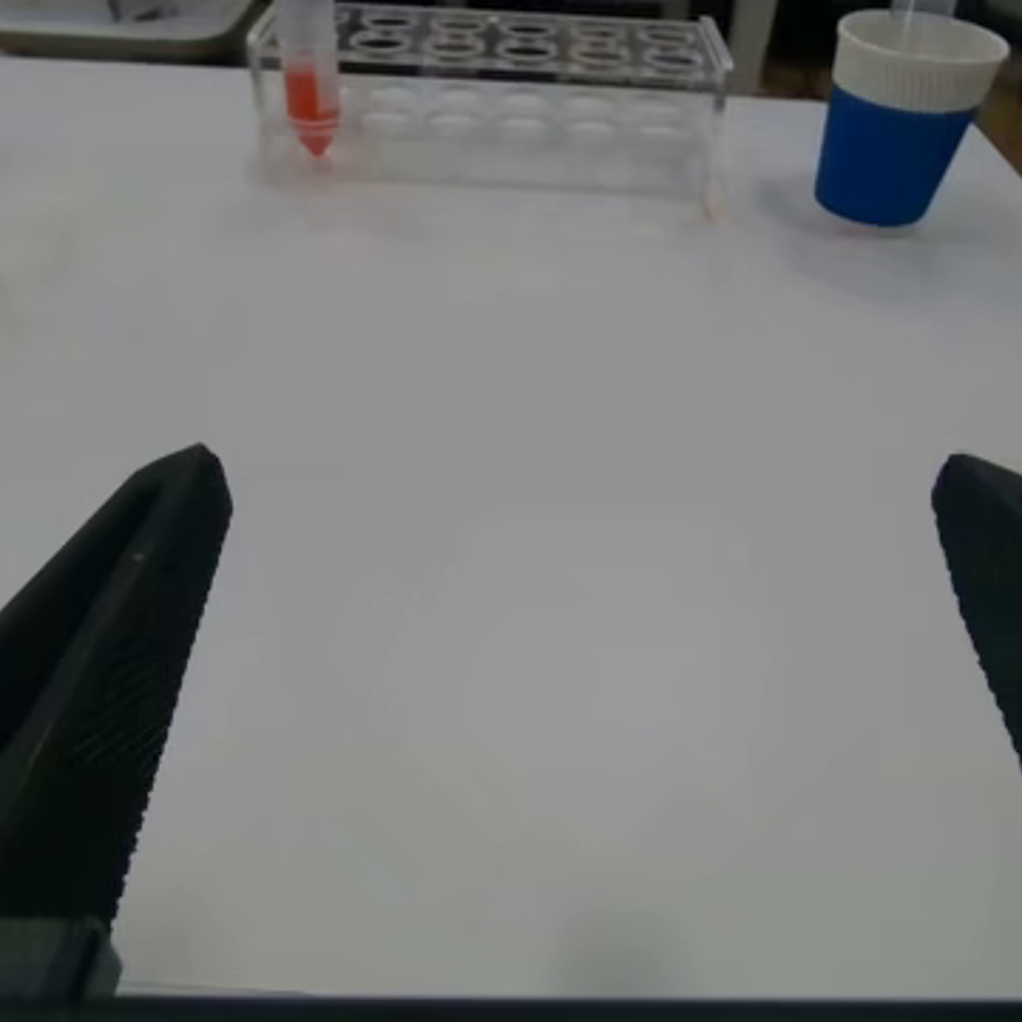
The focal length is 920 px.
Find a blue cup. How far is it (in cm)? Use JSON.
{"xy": [921, 61], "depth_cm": 41.2}
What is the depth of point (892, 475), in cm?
34.7
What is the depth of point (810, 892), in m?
0.232
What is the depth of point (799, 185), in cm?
52.6
